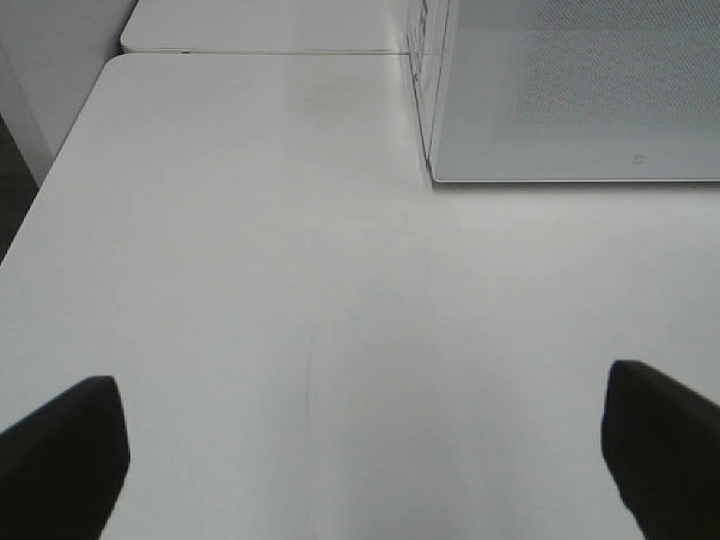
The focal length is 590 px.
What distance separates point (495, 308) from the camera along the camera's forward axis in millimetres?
456

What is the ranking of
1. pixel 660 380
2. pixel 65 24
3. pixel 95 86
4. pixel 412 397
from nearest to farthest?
pixel 660 380
pixel 412 397
pixel 65 24
pixel 95 86

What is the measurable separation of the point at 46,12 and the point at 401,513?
0.522 m

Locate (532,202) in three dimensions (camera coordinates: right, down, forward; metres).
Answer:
(0.156, -0.061, 0.533)

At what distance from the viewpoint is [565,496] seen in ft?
1.196

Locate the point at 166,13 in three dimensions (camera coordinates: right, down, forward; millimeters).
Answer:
(-246, -327, 749)

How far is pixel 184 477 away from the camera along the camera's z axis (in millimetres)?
369

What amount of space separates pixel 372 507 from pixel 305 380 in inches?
3.77

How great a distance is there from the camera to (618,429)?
0.379 feet

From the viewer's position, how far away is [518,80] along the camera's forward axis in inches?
17.72

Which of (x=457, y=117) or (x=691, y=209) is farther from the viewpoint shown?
(x=691, y=209)

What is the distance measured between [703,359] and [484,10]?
0.958ft

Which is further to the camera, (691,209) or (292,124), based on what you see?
(292,124)

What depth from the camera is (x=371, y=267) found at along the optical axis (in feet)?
1.580

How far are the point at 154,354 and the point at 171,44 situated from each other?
43.5cm

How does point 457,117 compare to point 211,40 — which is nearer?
point 457,117

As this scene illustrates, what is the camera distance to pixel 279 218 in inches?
20.33

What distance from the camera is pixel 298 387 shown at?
40.9cm

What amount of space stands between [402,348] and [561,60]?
24.5cm

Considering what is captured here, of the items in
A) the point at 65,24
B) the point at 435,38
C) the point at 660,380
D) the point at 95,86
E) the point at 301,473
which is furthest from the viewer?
the point at 95,86

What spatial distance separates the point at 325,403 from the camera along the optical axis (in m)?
0.402

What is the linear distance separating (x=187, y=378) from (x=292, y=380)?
73mm

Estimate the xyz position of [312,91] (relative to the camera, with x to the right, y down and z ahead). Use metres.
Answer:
(-0.052, -0.196, 0.643)
